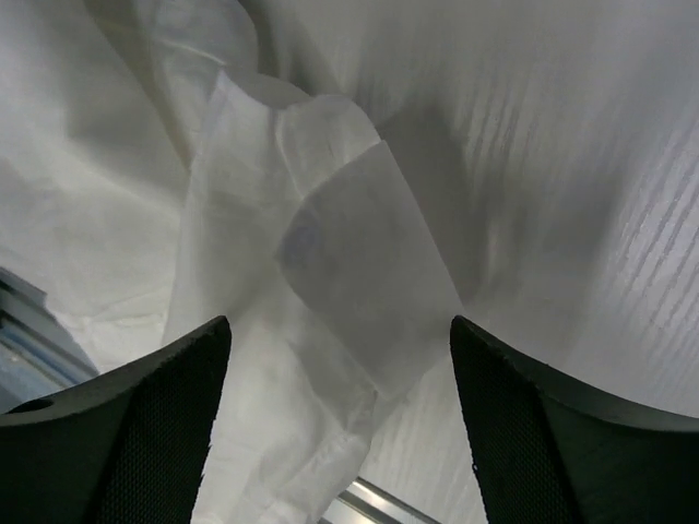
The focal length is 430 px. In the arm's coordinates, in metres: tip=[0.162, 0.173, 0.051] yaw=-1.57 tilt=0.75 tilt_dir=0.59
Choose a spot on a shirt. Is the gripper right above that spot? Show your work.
Shirt: pixel (350, 250)
Going straight down, the gripper lands at: (387, 288)
Gap right in the picture ≈ 0.009 m (as if seen from straight overhead; perspective puts the point's pixel left of the landing spot)
Gap up in the picture ≈ 0.029 m
Picture right, in the arm's axes = (cos(yaw), sin(yaw)) = (cos(-1.57), sin(-1.57)) = (0.001, -1.000)
Picture up, in the arm's axes = (-sin(yaw), cos(yaw)) = (1.000, 0.001)
Move = gap right × picture right + gap up × picture up = 0.009 × (0.001, -1.000) + 0.029 × (1.000, 0.001) = (0.029, -0.009) m
Goal = tip + move = (0.162, 0.173) + (0.029, -0.009) = (0.191, 0.164) m
Distance to move = √(0.029² + (-0.009)²) = 0.030 m
Lined up (within 0.02 m)? 0.030 ≥ 0.02, so no
